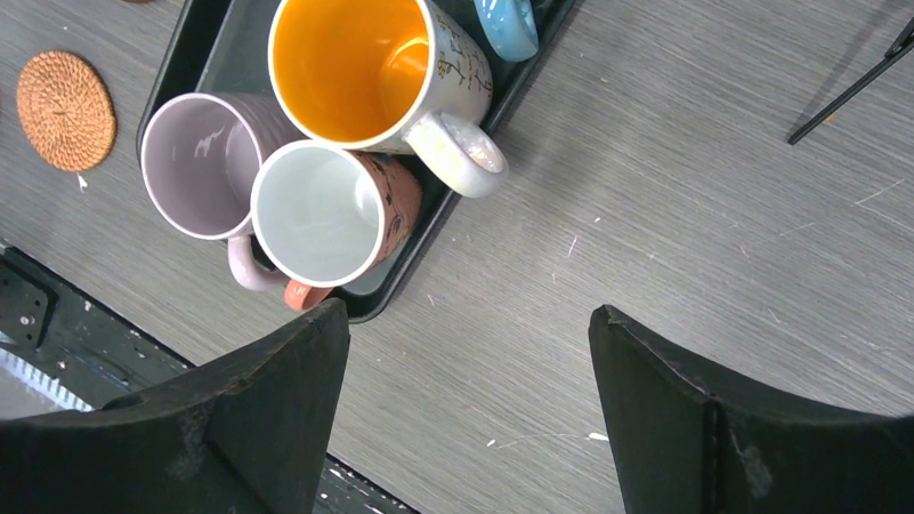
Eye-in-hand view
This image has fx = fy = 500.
side shift to align with the lilac cup at column 212, row 131: 0.187 metres left
fingertip-to-black tray at column 212, row 62 lateral offset: 0.203 metres left
depth at the lilac cup at column 212, row 131: 0.352 metres
